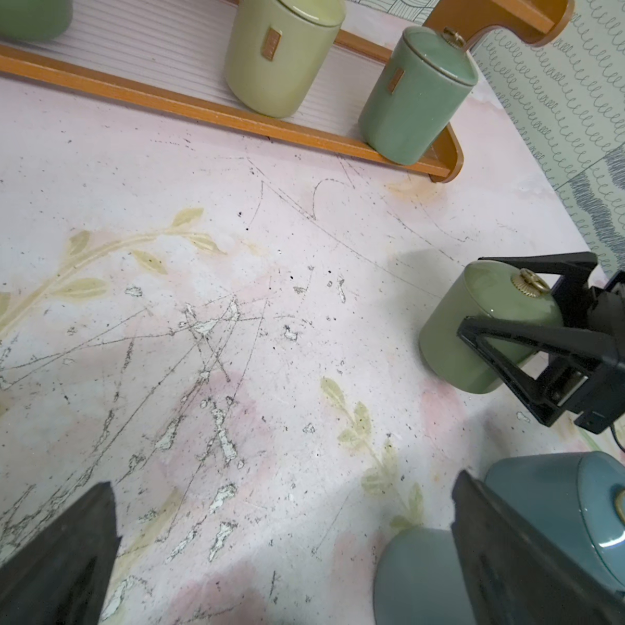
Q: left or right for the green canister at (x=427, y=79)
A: right
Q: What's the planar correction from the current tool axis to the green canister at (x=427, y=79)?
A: right: 120 mm; up: 113 mm
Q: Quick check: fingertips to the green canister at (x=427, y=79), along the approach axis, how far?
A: ~285 mm
